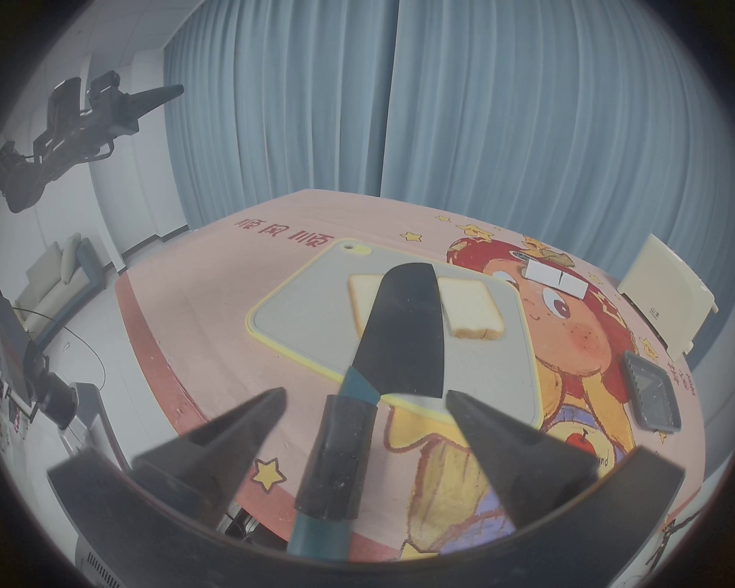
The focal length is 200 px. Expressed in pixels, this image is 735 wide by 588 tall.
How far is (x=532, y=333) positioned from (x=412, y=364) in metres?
0.145

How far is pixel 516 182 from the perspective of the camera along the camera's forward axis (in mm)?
672

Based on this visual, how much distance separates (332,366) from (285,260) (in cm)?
16.8

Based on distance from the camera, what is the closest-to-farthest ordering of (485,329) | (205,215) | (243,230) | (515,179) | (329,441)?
(329,441), (485,329), (243,230), (515,179), (205,215)

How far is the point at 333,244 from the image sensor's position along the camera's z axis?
0.907ft

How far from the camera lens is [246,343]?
146 mm

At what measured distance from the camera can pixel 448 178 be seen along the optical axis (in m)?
0.845

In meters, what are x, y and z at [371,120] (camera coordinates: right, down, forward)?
(0.024, -0.815, 0.750)

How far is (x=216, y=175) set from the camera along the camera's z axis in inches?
55.07

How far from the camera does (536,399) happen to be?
0.371 feet

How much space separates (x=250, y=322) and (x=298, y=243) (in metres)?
0.159

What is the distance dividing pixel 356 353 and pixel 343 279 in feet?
0.330

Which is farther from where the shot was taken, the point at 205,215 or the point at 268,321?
the point at 205,215

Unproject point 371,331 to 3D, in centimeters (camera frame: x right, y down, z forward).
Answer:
(0.4, 2.8, 14.7)

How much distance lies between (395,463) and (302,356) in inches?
3.73

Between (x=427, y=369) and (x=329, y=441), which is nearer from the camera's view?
(x=329, y=441)

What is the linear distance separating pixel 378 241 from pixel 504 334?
212 millimetres

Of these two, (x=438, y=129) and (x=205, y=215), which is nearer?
(x=438, y=129)

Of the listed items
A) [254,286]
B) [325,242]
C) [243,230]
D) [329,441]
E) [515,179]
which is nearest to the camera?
[329,441]

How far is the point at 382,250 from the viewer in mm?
271

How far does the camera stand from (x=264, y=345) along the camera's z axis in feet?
0.481

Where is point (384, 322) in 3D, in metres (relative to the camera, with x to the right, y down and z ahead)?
(0.014, 0.023, 0.155)

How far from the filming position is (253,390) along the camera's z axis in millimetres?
117
